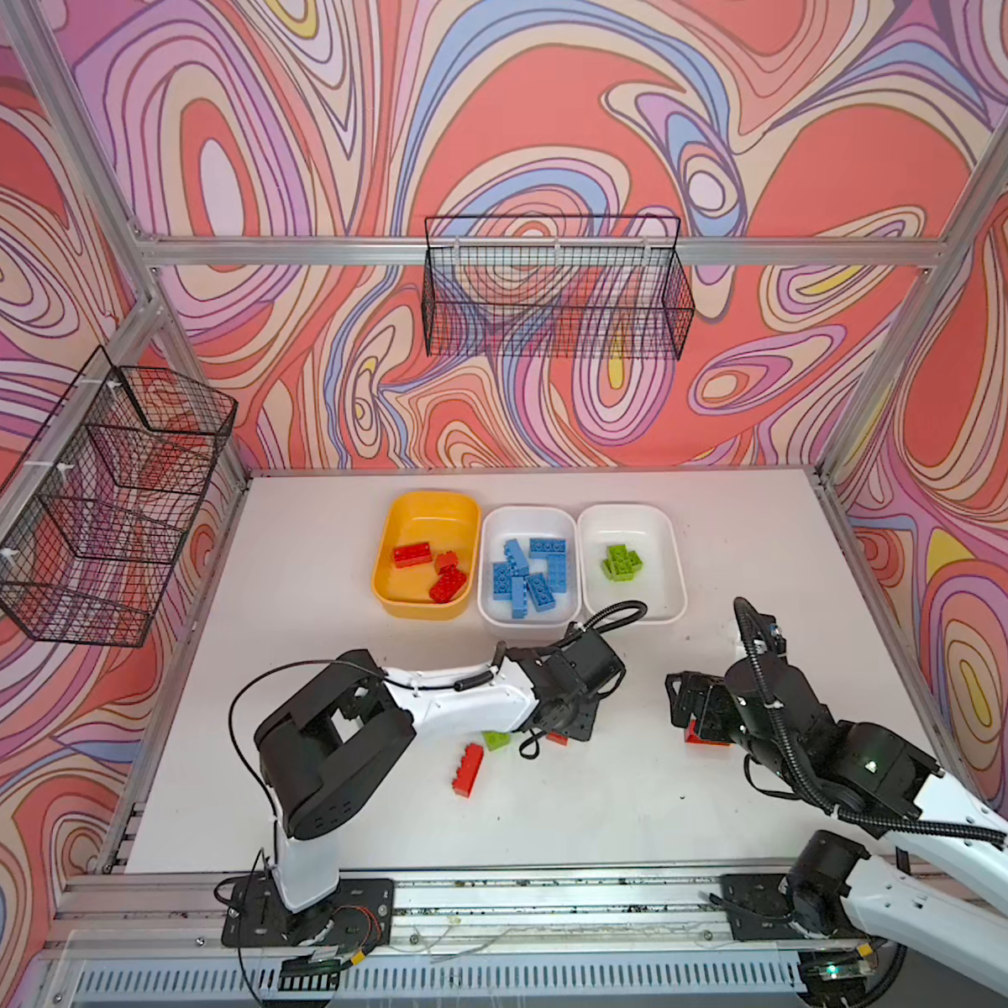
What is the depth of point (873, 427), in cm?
115.5
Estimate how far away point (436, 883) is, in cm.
77.9
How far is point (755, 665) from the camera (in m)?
0.55
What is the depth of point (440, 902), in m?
0.76
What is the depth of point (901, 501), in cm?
105.9
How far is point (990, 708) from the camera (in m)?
0.87
